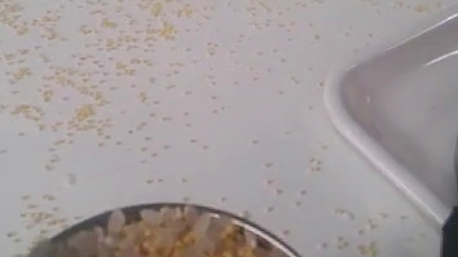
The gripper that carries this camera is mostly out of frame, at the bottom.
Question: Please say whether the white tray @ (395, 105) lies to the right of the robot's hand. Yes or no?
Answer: yes

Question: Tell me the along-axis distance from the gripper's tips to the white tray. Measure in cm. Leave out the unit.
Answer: 14.1

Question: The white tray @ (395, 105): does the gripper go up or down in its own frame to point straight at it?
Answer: down

